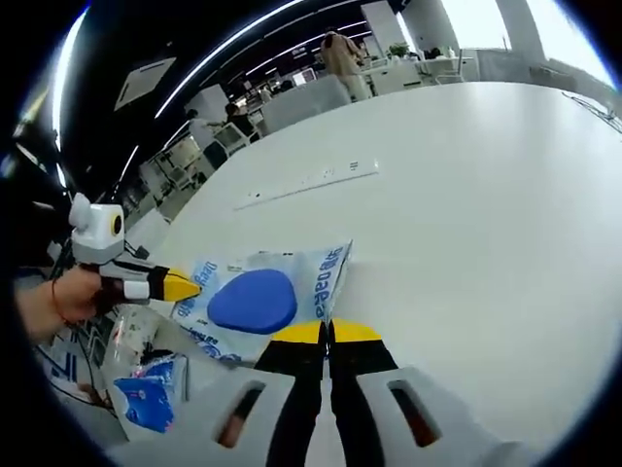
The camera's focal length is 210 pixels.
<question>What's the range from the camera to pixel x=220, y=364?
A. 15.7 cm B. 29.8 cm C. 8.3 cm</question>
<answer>A</answer>
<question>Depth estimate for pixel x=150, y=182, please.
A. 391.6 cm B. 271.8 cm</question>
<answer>A</answer>
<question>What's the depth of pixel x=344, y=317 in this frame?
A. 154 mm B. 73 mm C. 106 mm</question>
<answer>A</answer>
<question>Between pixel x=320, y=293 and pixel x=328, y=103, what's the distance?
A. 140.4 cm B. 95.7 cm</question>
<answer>B</answer>
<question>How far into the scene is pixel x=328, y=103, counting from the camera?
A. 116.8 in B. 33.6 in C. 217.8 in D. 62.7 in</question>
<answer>B</answer>
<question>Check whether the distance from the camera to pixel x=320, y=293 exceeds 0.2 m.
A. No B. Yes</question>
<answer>A</answer>
